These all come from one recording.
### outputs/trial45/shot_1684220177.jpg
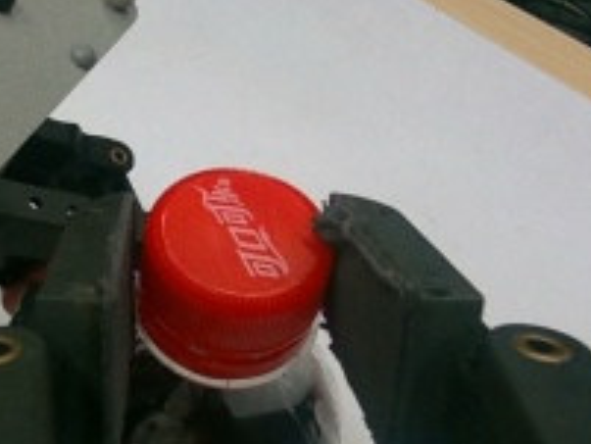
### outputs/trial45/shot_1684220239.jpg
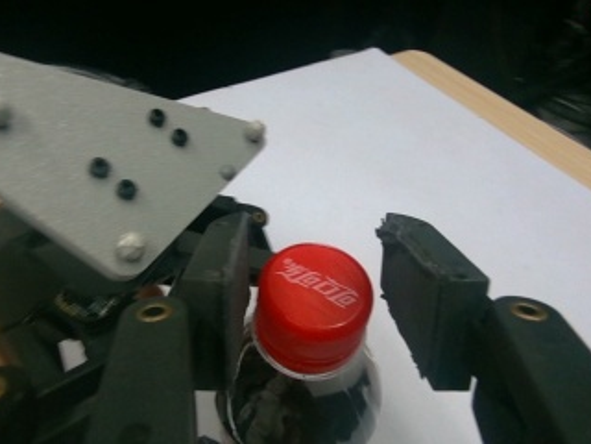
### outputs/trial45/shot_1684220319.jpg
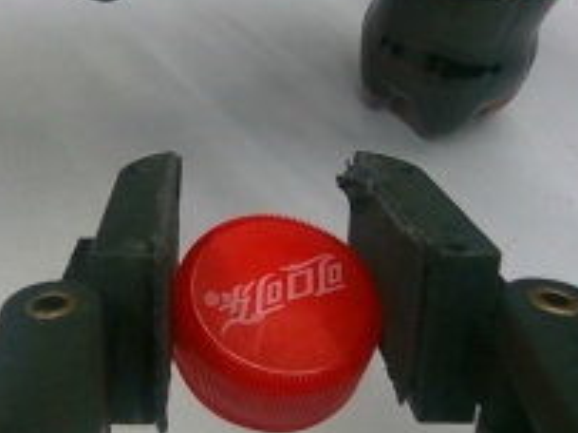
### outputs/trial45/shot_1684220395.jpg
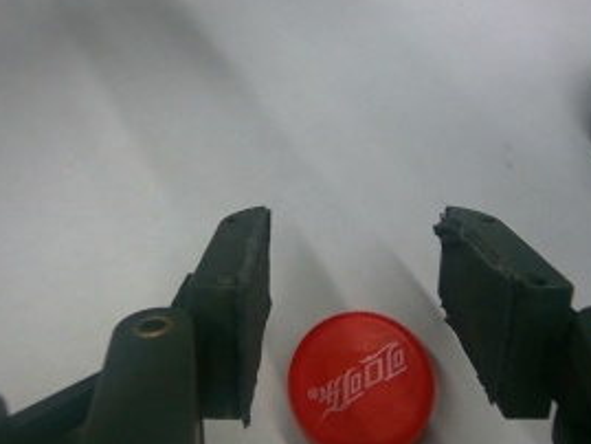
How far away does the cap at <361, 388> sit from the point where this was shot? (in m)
0.093 meters

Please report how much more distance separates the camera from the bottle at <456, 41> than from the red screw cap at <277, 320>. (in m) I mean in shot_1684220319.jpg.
0.124 meters

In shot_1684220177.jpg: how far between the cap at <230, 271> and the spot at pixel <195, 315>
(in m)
0.008 meters

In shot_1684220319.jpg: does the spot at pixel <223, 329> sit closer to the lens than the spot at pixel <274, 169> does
yes

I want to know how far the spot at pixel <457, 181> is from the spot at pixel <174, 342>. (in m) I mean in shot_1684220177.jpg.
0.324 meters

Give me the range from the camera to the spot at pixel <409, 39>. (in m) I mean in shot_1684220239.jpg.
1.536 meters

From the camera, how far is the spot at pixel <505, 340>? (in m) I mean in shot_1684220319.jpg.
0.072 meters

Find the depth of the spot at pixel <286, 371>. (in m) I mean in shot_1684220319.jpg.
0.078 meters

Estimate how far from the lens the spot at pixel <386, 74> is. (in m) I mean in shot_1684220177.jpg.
0.450 meters

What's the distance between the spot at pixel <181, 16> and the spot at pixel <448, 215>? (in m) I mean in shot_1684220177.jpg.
0.235 meters

